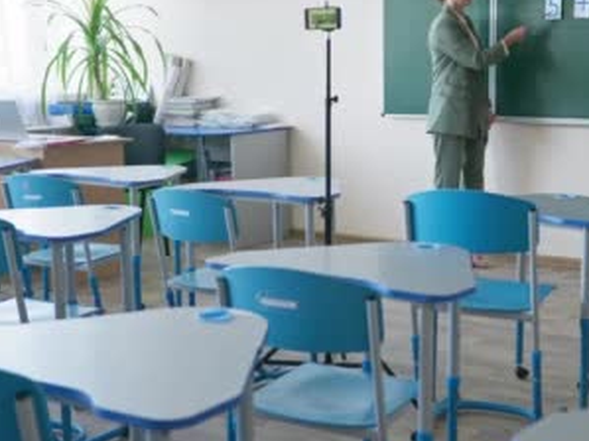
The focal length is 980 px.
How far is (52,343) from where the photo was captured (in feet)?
6.47

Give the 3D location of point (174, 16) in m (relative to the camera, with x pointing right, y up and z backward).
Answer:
(-0.89, 1.52, -7.36)

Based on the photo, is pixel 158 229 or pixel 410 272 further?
pixel 158 229

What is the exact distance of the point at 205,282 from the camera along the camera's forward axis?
3.52 metres

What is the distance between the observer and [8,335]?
6.70 ft

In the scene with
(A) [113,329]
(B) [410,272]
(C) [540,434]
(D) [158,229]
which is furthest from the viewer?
(D) [158,229]

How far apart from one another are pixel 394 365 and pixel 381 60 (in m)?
2.82

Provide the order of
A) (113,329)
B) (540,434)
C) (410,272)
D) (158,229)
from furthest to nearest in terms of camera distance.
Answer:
(158,229) > (410,272) > (113,329) > (540,434)

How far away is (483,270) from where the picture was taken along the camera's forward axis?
221 inches

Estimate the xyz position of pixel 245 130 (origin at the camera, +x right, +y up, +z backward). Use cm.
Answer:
(-32, 60, -656)

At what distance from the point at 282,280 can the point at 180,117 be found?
4.88m

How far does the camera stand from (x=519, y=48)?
5.71m

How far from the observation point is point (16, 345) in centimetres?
197

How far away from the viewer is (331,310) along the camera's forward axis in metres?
2.22

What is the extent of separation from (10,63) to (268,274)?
18.1ft

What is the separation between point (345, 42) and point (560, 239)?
194cm

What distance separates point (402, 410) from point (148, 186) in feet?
7.66

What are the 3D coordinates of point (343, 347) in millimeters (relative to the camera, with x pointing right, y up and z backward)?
(113, -289, -2230)

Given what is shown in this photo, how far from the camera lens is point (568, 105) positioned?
560 cm

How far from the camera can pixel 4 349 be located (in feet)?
6.38

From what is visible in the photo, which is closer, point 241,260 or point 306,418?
point 306,418

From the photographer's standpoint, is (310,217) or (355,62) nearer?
(310,217)

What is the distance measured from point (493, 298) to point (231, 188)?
1.26 meters
